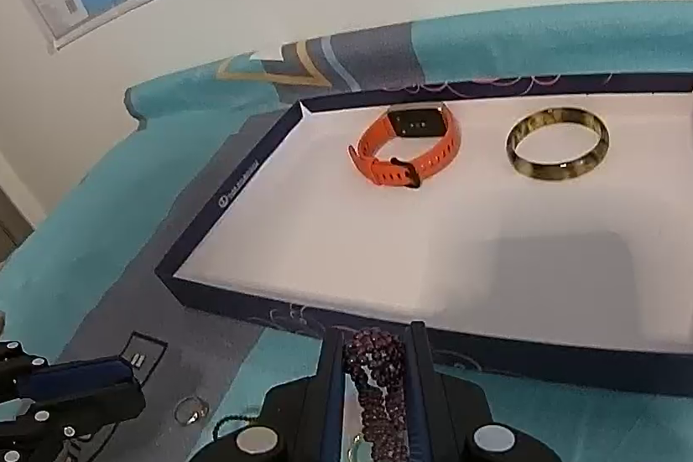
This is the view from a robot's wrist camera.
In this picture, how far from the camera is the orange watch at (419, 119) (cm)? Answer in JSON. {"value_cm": 33.7}
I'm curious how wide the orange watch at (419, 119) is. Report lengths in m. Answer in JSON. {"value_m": 0.069}
